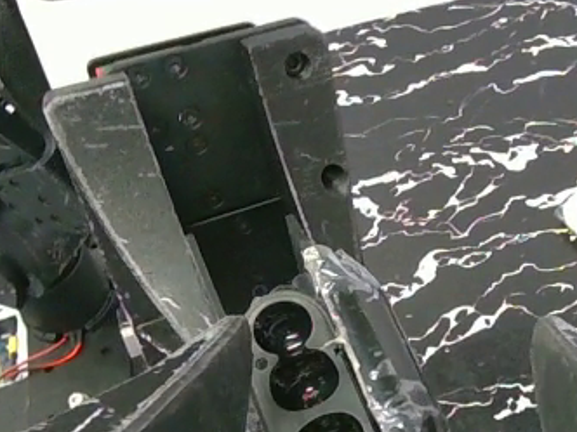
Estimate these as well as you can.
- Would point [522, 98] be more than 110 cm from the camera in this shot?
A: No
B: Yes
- A
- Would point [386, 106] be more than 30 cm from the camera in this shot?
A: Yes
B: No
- A
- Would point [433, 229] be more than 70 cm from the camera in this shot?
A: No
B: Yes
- A
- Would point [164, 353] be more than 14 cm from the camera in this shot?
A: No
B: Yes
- B
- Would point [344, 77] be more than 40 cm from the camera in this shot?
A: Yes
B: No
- A
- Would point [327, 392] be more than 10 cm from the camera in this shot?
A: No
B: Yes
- B
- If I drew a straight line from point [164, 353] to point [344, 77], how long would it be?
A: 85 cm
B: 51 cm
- B
